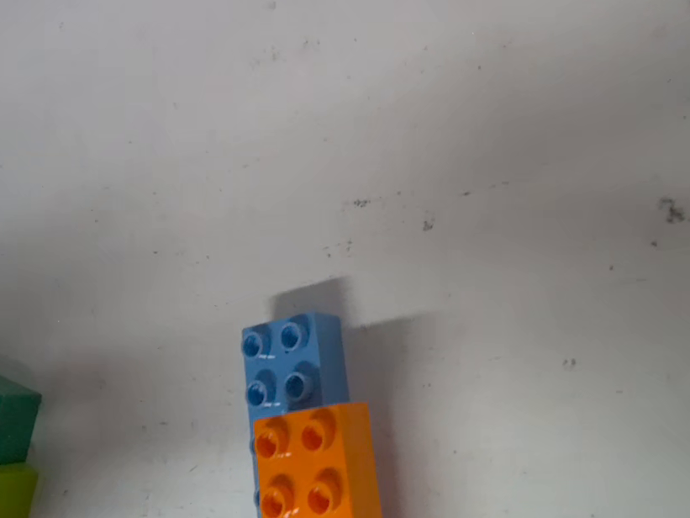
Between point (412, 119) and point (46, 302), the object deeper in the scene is point (46, 302).
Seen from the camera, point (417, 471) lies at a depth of 18.9 cm.
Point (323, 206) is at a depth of 22.6 cm.
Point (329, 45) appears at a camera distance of 23.8 cm.
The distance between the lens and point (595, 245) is 17.6 cm.
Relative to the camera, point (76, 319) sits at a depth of 28.2 cm.
